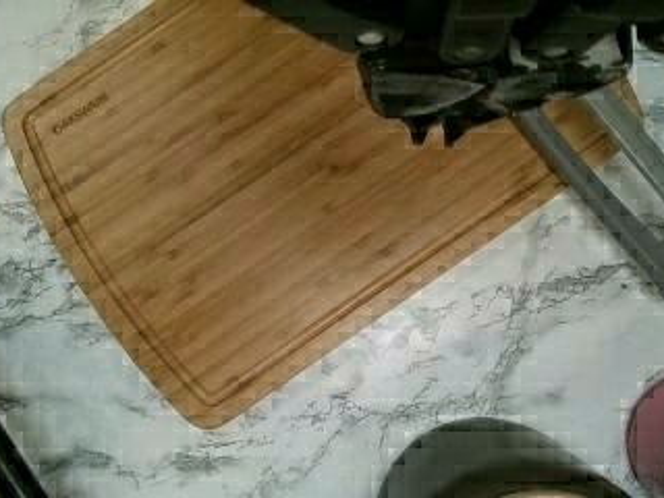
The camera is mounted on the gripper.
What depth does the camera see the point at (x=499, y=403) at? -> approximately 474 mm
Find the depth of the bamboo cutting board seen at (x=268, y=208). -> approximately 472 mm
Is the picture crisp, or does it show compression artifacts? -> It is rather soft, with blocky compression artifacts visible in places.
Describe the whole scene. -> A wooden cutting board lies at an angle on a white surface with grey marble-like veins. Part of a dark gripper with grey metal bars reaches in from the top right. A dark rounded object and a reddish one are partly visible near the bottom right.
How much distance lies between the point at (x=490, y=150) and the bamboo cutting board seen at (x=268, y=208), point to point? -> approximately 168 mm
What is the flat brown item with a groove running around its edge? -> It is a wooden cutting board.
